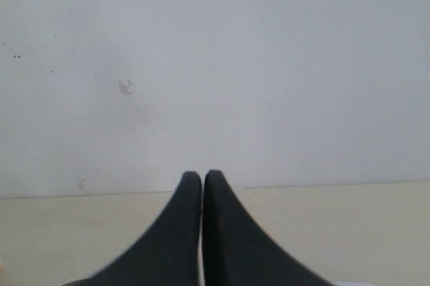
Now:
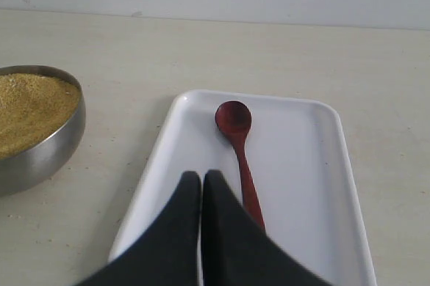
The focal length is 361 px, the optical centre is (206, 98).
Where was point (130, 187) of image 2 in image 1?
out of view
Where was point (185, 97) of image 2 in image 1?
out of view
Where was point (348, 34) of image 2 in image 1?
[385, 199]
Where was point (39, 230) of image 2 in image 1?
out of view
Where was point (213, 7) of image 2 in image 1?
[250, 181]
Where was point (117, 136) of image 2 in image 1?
out of view
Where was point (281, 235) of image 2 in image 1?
out of view
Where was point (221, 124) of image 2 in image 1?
out of view
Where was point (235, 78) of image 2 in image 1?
hidden
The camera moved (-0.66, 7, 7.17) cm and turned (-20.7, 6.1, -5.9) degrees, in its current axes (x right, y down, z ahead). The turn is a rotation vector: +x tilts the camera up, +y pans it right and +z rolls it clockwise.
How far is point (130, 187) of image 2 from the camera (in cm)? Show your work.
Same point in image 1: out of view, so can't triangulate
Estimated depth ≈ 34.9 cm
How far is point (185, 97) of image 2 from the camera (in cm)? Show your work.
Same point in image 1: out of view, so can't triangulate
Estimated depth ≈ 45.6 cm
